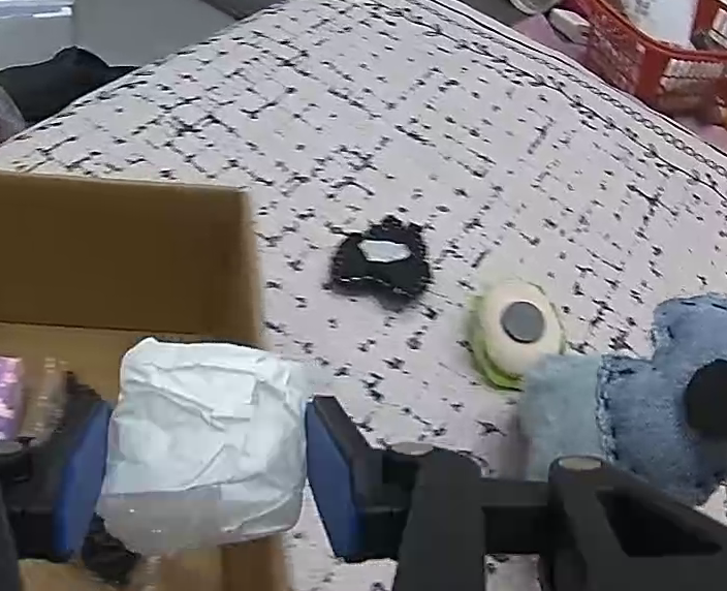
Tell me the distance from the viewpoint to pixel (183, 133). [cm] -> 47.9 centimetres.
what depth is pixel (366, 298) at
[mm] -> 429 millimetres.
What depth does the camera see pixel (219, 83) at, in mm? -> 522 millimetres.
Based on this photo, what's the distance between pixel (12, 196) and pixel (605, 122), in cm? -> 46.9 centimetres.
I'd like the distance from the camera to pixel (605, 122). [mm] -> 601 millimetres.
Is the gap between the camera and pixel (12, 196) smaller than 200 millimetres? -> No.
